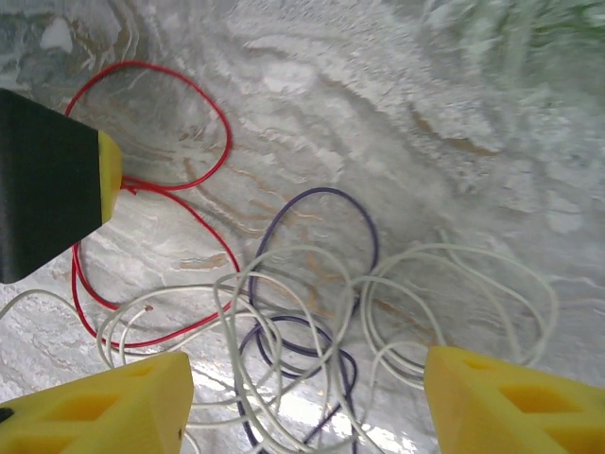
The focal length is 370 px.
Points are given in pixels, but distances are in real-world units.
How far are point column 388, row 315 and point column 276, row 395 from each other? Answer in a sentence. distance from point column 388, row 315 to point column 276, row 395 is roughly 6.0 cm
How far is point column 276, row 395 from where the picture was taken? Answer in a sentence. Point column 276, row 395 sits 15.9 cm from the camera.
Which one is more in the foreground, point column 455, row 364 or point column 388, row 315? Answer in a sentence. Of point column 455, row 364 and point column 388, row 315, the lower depth value goes to point column 455, row 364.
How much extra depth does point column 204, row 172 have over point column 38, row 218? Answer in a sentence. Relative to the camera, point column 204, row 172 is deeper than point column 38, row 218 by 5.4 cm.
Estimate how far point column 38, row 218 lies from point column 485, row 183 in the physical scene. Answer in a sentence. The straight-line distance between point column 485, row 183 and point column 38, row 218 is 16.0 cm.
What is the true 3D distance from point column 17, row 369 to point column 455, row 364? Answer in a sentence. Point column 455, row 364 lies at a distance from point column 17, row 369 of about 21.8 cm.
